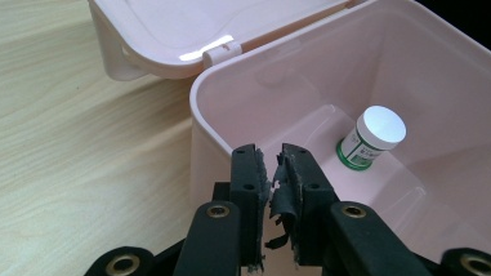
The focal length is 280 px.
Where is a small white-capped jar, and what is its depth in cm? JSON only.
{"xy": [378, 132], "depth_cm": 23.7}
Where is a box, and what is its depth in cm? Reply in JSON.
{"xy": [380, 54], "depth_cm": 25.5}
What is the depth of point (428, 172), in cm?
27.7
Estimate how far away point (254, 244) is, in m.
0.080
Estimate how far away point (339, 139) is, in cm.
29.9
